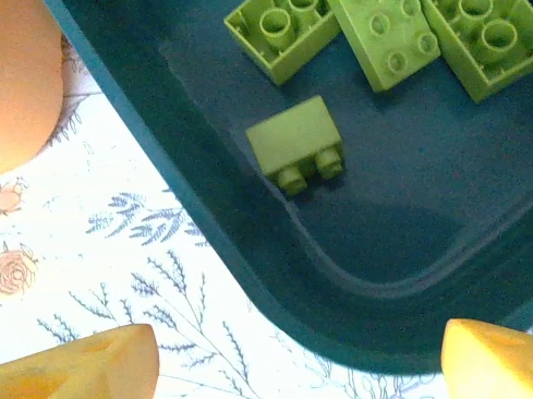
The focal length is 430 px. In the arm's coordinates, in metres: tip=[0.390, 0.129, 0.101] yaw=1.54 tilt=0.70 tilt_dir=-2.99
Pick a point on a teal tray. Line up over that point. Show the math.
Teal tray: pixel (488, 248)
Going straight down, the gripper lands at: (311, 334)
Gap right in the picture ≈ 0.063 m
Gap up in the picture ≈ 0.026 m
Picture right, in the arm's axes = (cos(yaw), sin(yaw)) = (cos(1.54), sin(1.54)) = (0.031, 1.000)
Picture up, in the arm's axes = (-sin(yaw), cos(yaw)) = (-1.000, 0.031)
Move = gap right · picture right + gap up · picture up = 0.063 · (0.031, 1.000) + 0.026 · (-1.000, 0.031) = (-0.024, 0.064) m
Target = tip + move = (0.390, 0.129) + (-0.024, 0.064) = (0.366, 0.193) m
Distance to move = √((-0.024)² + 0.064²) = 0.068 m
Lined up before moving (within 0.02 m)? 0.068 ≥ 0.02, so no
